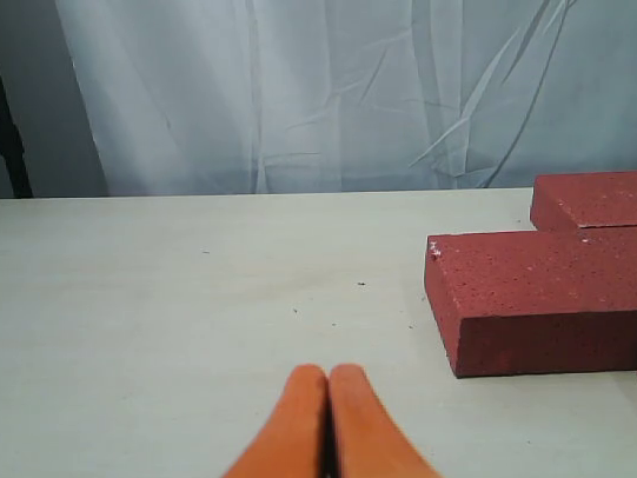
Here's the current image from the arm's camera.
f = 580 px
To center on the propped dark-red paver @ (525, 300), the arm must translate right.
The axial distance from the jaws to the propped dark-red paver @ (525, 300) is 25.6 cm.
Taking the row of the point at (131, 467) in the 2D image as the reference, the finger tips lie above it.
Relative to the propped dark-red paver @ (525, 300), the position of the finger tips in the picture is lower.
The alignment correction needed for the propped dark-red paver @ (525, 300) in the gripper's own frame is 13.6 cm to the right and 9.4 cm down.
